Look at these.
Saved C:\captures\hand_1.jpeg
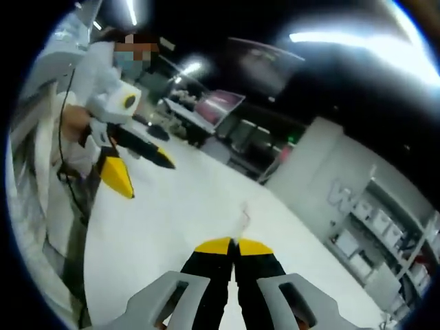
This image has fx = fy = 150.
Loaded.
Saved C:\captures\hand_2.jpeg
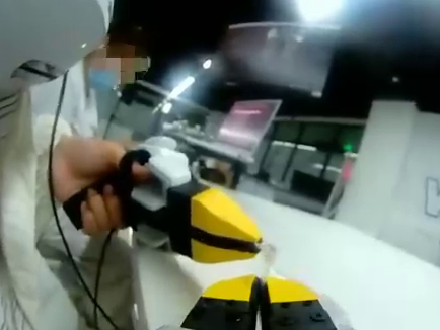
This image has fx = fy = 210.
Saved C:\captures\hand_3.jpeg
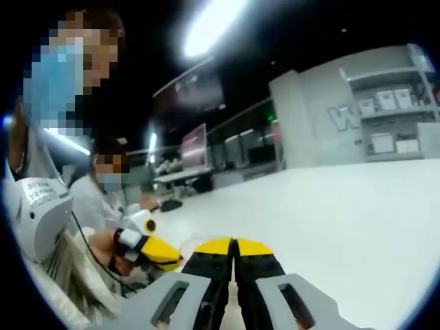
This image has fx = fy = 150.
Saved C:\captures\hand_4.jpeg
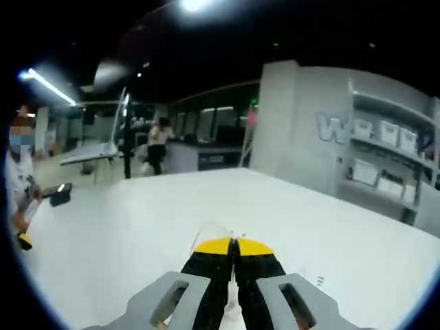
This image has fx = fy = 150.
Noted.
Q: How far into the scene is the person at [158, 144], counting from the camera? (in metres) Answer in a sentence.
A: The estimated depth of the person at [158, 144] from the camera is 2.71m.
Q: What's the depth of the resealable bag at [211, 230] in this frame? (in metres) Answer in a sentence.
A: Relative to the camera, the resealable bag at [211, 230] sits at a depth of 0.32m.
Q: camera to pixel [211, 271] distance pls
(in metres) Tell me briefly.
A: Looking through the camera, pixel [211, 271] is about 0.06m away.
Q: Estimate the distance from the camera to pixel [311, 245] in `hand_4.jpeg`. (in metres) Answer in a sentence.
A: Relative to the camera, pixel [311, 245] in `hand_4.jpeg` sits at a depth of 0.28m.
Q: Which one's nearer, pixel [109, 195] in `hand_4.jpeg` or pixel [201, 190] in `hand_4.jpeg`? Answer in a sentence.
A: Of pixel [109, 195] in `hand_4.jpeg` and pixel [201, 190] in `hand_4.jpeg`, nearest the camera position is pixel [109, 195] in `hand_4.jpeg`.
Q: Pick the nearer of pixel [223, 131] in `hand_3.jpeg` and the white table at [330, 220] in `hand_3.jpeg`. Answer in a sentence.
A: In the comparison between pixel [223, 131] in `hand_3.jpeg` and the white table at [330, 220] in `hand_3.jpeg`, the closer to the camera is the white table at [330, 220] in `hand_3.jpeg`.
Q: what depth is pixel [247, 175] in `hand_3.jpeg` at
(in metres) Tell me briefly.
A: The camera's distance to pixel [247, 175] in `hand_3.jpeg` comes out to 2.54m.
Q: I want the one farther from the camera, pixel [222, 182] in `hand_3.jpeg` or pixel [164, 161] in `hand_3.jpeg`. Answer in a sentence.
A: Of pixel [222, 182] in `hand_3.jpeg` and pixel [164, 161] in `hand_3.jpeg`, the one sitting further away is pixel [164, 161] in `hand_3.jpeg`.
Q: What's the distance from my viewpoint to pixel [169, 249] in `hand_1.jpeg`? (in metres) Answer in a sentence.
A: The estimated depth of pixel [169, 249] in `hand_1.jpeg` from the camera is 0.16m.
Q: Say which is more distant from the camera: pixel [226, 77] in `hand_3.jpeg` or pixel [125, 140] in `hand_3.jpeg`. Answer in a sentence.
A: Of the pair pixel [226, 77] in `hand_3.jpeg` and pixel [125, 140] in `hand_3.jpeg`, the one farther out is pixel [125, 140] in `hand_3.jpeg`.
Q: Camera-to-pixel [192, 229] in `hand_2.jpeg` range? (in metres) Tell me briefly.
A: The scene depth at pixel [192, 229] in `hand_2.jpeg` is 0.13m.
